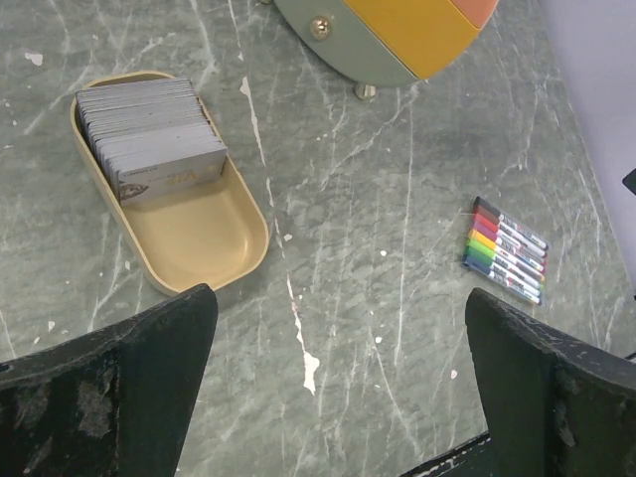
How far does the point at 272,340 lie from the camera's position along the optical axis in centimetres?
40.0

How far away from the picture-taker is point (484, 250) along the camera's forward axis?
52.3cm

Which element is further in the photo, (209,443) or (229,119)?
(229,119)

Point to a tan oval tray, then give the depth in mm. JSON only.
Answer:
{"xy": [205, 238], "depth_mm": 395}

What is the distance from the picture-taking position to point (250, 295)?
403mm

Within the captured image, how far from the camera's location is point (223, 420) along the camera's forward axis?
1.200 ft

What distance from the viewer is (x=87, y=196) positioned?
368mm

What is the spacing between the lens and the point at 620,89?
710mm

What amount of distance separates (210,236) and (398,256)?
0.688ft

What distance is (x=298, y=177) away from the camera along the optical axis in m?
0.456

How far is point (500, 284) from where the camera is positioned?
0.524 metres

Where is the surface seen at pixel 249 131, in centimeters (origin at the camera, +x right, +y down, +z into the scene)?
(-6.8, -10.9, 44.5)

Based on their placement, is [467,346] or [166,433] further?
[467,346]

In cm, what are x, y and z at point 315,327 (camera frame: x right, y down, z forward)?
(-0.1, 8.7, 42.2)

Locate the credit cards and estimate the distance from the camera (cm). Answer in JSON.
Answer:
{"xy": [150, 137], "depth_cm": 34.2}

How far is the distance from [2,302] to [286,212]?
0.237 metres

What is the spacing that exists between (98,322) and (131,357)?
0.285m

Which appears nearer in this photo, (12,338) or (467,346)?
(12,338)

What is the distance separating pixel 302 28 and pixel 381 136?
0.488 ft
